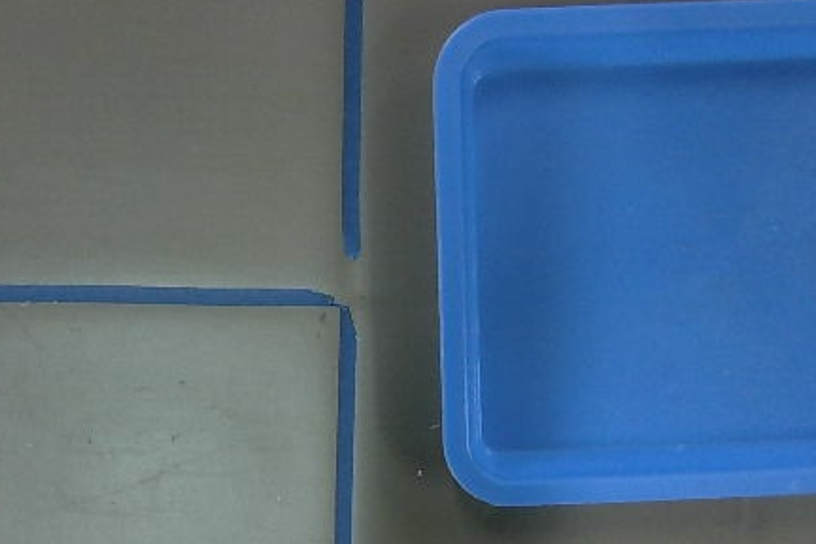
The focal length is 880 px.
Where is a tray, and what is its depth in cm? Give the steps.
Pixel: (697, 255)
Edges: (685, 2), (700, 497)
Span in the image = sqrt((700 - 685)^2 + (497 - 2)^2) = 495 px
Actual span: about 26.5 cm
Depth = focal length * actual span / span in the image = 880 * 26.5 / 495 = 47.1 cm
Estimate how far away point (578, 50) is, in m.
0.477
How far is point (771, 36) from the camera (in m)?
0.468
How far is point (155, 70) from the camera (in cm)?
49.1
